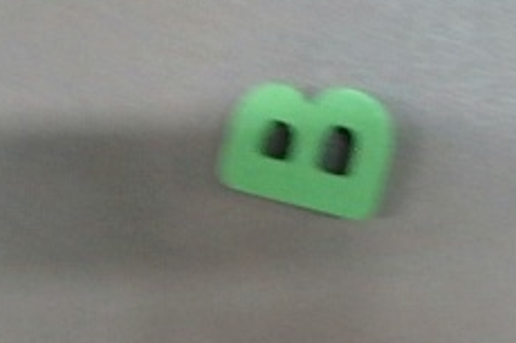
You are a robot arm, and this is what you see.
- Length of the small green letter located at (301, 151)? [cm]
- 3.1 cm
- Would you mind estimating how wide the small green letter located at (301, 151) is? [cm]
- 2.2 cm
